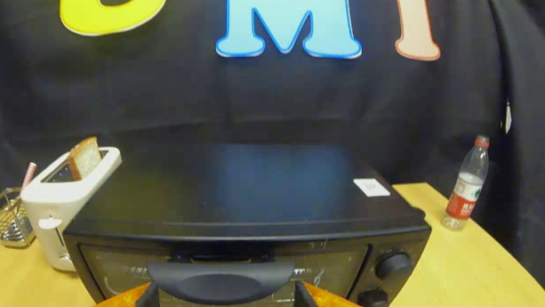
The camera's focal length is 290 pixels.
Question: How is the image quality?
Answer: Somewhat soft, but clear enough

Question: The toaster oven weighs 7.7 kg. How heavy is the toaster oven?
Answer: The toaster oven weighs 7.7 kg.

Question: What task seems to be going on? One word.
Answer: Cooking

Question: What is the depth value of the surface at (142, 66)?
Answer: 0.636 m

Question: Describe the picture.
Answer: A black toaster oven sits on a light wooden table between a white toaster holding bread and a plastic bottle with a red label, with a dark cloth and colorful letters behind them.

